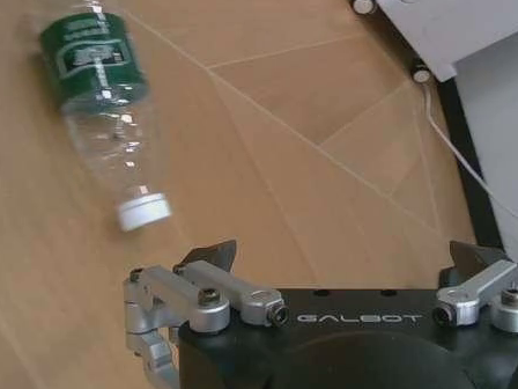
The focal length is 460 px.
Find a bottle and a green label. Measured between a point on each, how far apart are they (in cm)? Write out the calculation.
Bottle: at (102, 89), depth ≈ 30.6 cm
Green label: at (87, 46), depth ≈ 30.7 cm
Gap across the image ≈ 3.1 cm
Depth gap = 30.7 - 30.6 = 0.1 cm
Straight-line distance = √(gap across the image² + depth gap²) = √(3.1² + 0.1²) = 3.1 cm
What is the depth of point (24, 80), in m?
0.32
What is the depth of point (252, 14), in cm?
61.9
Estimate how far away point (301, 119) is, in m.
0.62
